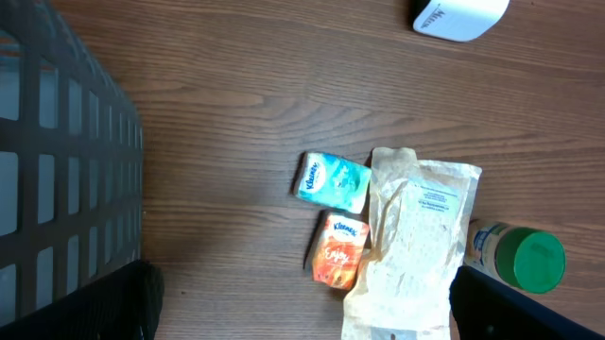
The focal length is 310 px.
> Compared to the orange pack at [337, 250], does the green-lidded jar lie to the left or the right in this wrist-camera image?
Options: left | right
right
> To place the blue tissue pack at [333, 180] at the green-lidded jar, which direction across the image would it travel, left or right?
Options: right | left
right
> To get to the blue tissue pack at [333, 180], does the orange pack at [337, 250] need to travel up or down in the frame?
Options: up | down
up
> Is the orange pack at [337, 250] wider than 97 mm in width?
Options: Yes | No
No
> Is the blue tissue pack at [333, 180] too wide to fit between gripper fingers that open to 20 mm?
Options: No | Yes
Yes
